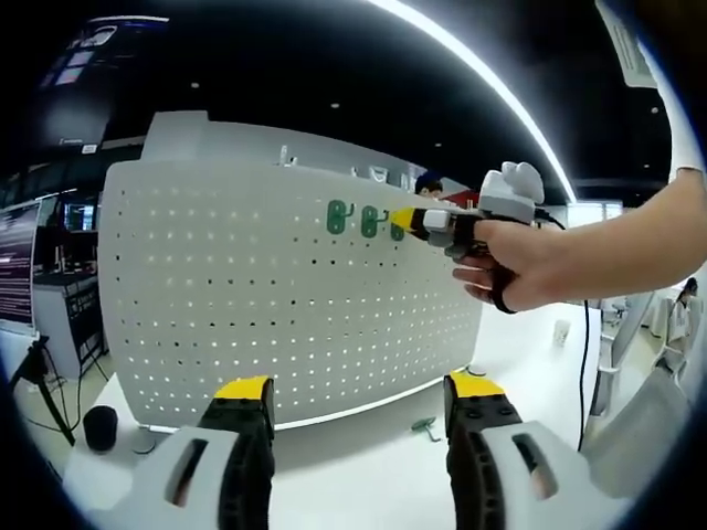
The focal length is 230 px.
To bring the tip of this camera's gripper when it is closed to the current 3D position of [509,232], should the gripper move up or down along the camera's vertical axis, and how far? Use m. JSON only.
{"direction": "up", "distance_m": 0.085}

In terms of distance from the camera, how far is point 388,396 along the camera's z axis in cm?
38.4

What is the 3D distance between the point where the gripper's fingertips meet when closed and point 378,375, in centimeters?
27.6

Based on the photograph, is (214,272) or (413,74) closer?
(214,272)

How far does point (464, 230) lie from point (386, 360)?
24.9 centimetres

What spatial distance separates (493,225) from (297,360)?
0.934 ft

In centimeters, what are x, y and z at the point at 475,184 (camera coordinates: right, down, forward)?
(230.3, -164.0, 390.6)

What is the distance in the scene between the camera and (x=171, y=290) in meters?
0.205

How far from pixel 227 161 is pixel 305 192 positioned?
0.350ft

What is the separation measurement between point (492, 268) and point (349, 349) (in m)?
0.225

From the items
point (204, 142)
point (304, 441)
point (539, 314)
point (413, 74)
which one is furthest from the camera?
point (204, 142)

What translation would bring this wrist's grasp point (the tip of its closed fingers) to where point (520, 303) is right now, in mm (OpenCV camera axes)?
(161, -18, 60)

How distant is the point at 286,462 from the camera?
219 millimetres

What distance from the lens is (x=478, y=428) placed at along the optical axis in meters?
0.060

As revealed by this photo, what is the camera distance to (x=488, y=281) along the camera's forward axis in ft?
0.801

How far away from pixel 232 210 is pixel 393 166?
3515 mm

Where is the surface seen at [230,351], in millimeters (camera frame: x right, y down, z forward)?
(-156, 101, 245)

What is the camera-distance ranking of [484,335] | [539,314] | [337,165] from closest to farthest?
[484,335] → [539,314] → [337,165]

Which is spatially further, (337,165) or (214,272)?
(337,165)

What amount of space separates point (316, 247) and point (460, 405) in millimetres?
246

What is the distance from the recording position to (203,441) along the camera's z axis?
0.147 ft

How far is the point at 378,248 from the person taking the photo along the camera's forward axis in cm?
33.5

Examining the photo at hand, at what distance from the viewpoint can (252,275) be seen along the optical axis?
0.254m

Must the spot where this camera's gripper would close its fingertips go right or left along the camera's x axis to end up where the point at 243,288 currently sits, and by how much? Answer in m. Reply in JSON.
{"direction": "left", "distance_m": 0.129}

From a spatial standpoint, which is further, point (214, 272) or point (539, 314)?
point (539, 314)

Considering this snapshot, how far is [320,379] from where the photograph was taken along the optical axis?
12.28 inches

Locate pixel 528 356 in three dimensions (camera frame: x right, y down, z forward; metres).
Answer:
(0.521, 0.262, 0.531)
